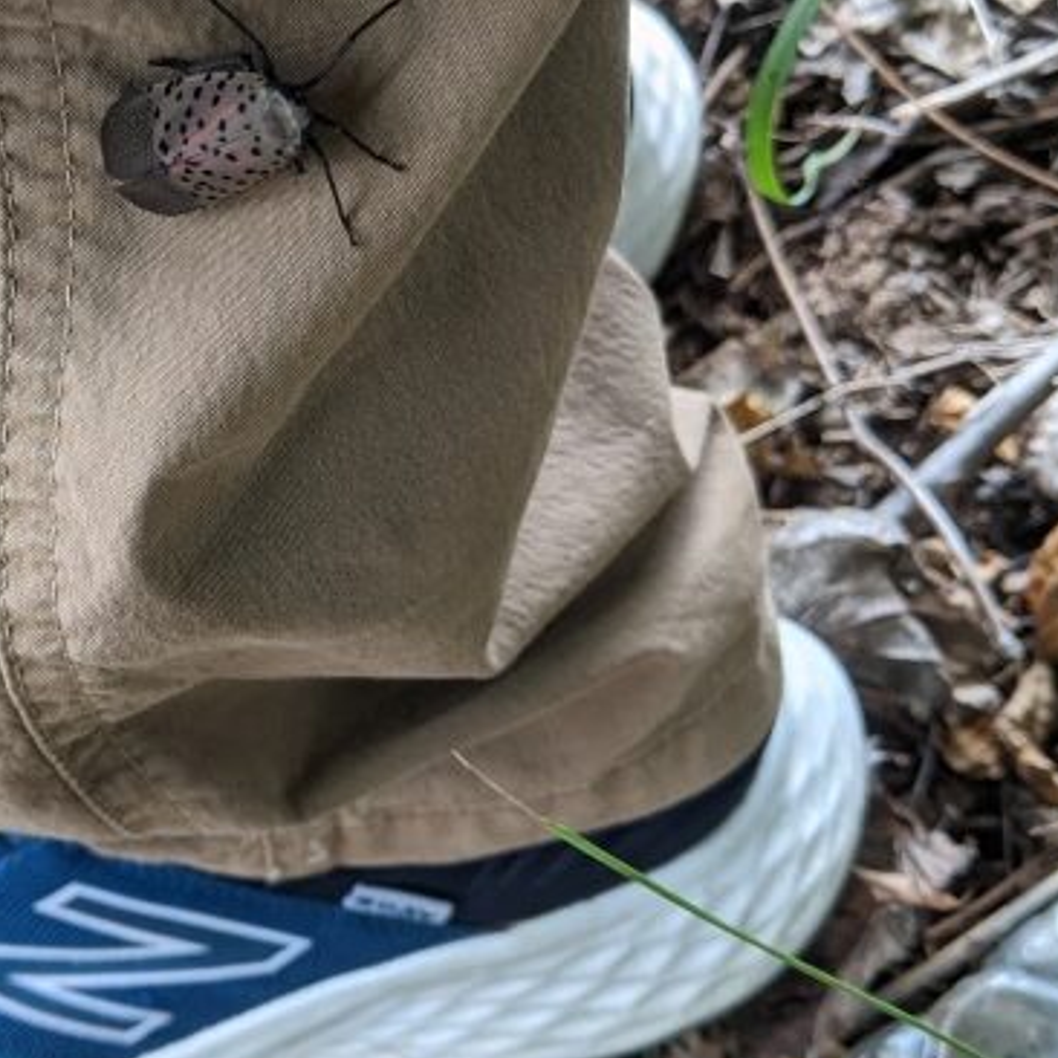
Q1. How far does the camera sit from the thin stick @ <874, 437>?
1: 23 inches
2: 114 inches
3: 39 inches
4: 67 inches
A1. 1

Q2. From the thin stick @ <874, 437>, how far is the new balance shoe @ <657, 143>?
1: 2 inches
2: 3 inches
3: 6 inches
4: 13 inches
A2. 2

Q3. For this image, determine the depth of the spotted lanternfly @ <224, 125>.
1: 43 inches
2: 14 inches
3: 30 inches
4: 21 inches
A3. 2

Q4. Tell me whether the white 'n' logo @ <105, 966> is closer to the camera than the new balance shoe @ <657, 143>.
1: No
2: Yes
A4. 2

